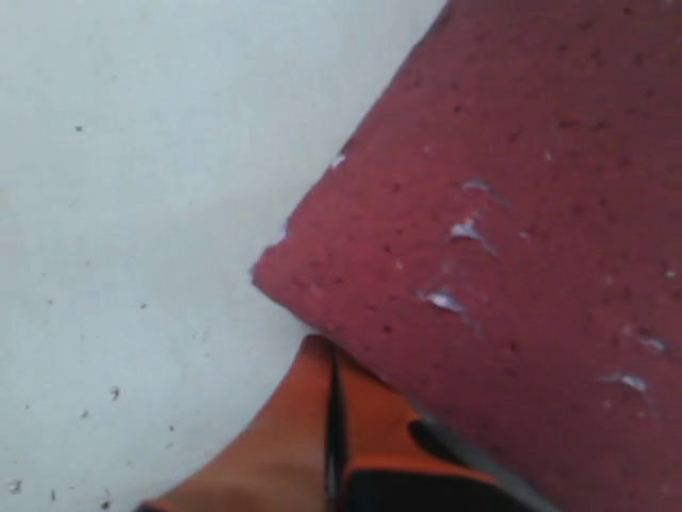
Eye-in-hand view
<question>Which sits closer to the camera, pixel 572,317 or pixel 233,192, in this frame?</question>
<answer>Pixel 572,317 is nearer the lens.</answer>
<question>What's the camera's distance to pixel 30,274 in cm?</question>
<answer>The camera is 14.0 centimetres from pixel 30,274.</answer>
<question>Where along the depth axis is pixel 405,488, counting from the camera in cm?</question>
<answer>I'd estimate 6.3 centimetres.</answer>
